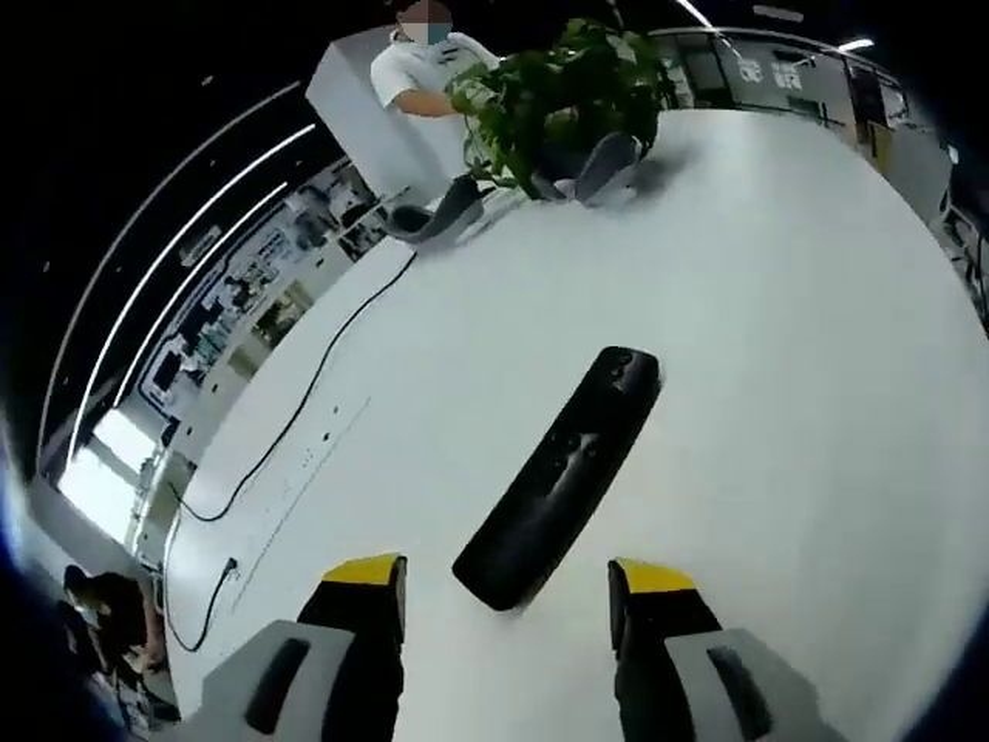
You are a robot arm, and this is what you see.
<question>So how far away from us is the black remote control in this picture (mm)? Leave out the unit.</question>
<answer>148</answer>
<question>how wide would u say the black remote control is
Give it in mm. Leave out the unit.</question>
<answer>40</answer>
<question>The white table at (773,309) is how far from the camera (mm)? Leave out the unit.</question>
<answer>158</answer>
